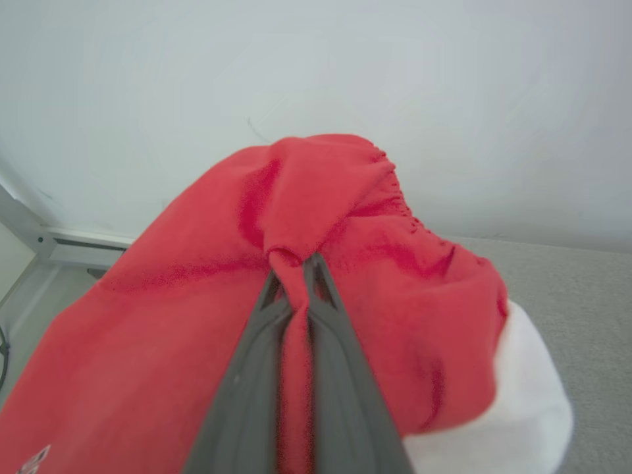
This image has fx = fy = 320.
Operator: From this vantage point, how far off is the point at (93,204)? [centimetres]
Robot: 56.8 cm
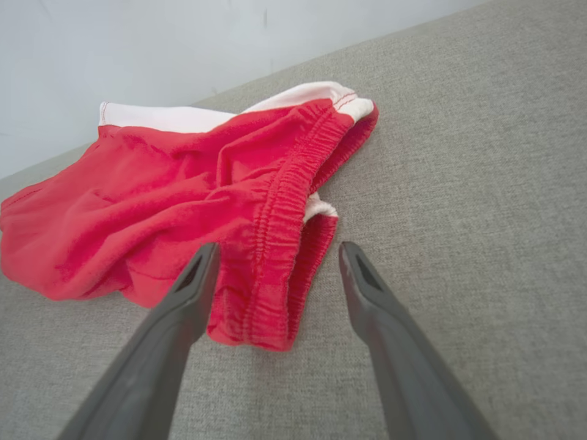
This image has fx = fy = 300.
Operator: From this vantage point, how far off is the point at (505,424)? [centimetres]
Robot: 8.9 cm
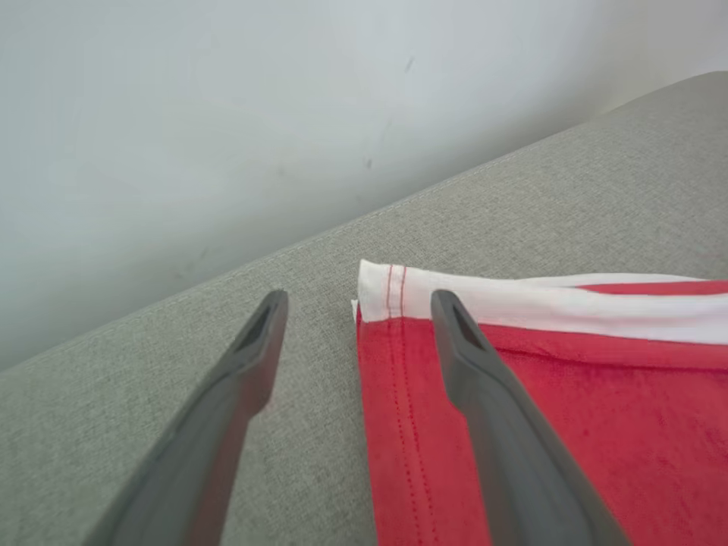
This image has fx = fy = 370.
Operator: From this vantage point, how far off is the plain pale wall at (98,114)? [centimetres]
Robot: 18.4 cm
